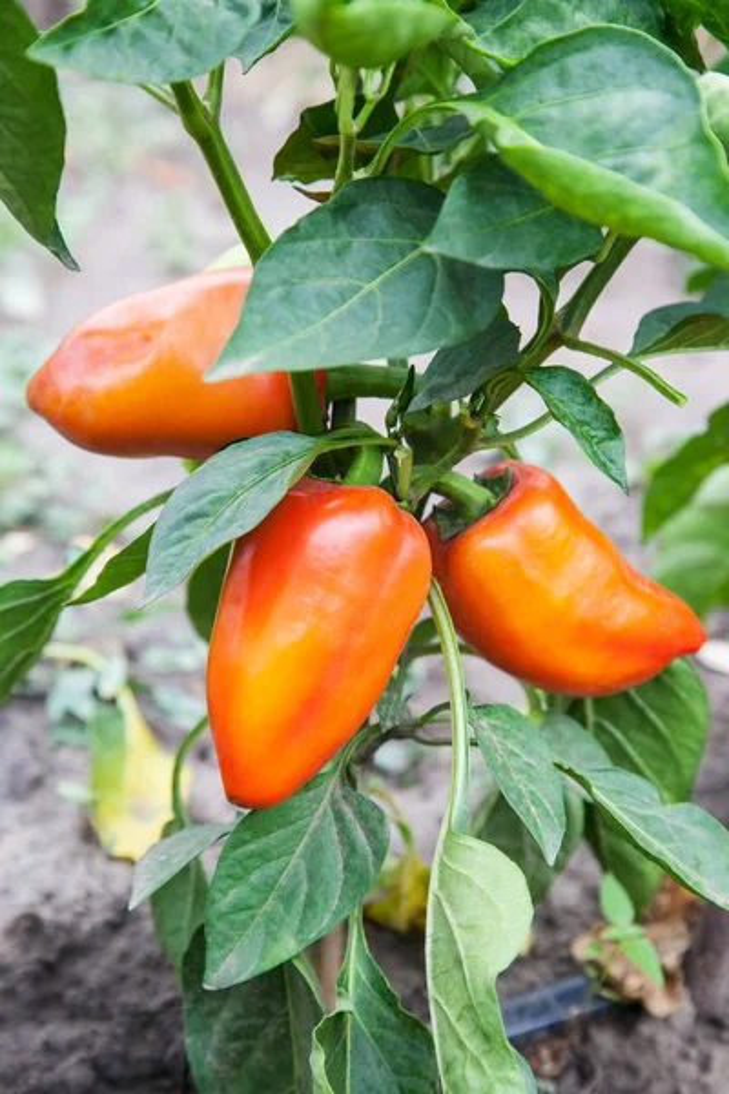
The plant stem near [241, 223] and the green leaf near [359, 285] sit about 8 cm from each other.
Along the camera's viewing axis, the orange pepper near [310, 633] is 52 cm out.
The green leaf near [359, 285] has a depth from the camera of 48 cm.
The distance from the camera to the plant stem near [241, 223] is 54 cm.
